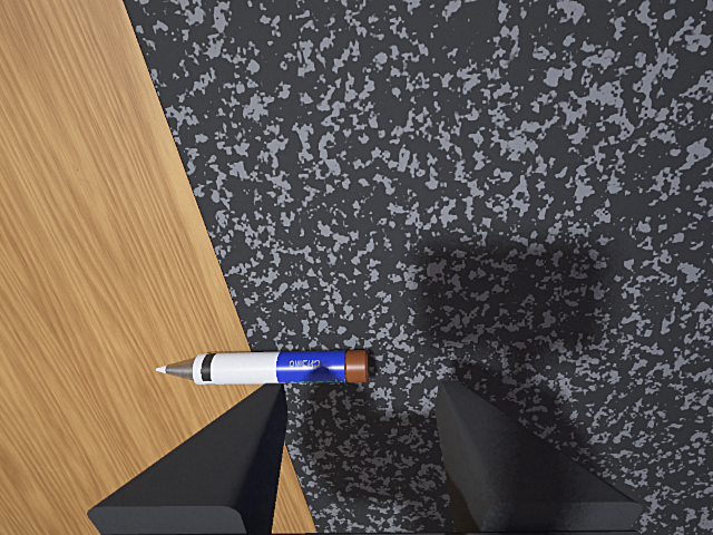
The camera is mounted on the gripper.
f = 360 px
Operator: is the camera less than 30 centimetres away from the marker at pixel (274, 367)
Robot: yes
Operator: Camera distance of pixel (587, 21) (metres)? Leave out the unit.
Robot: 0.116
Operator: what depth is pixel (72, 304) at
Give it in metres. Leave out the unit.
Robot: 0.164
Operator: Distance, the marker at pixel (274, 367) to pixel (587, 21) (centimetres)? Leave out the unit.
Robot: 16.6
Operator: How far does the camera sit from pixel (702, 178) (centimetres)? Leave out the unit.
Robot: 12.7
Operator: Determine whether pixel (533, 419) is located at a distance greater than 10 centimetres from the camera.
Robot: yes
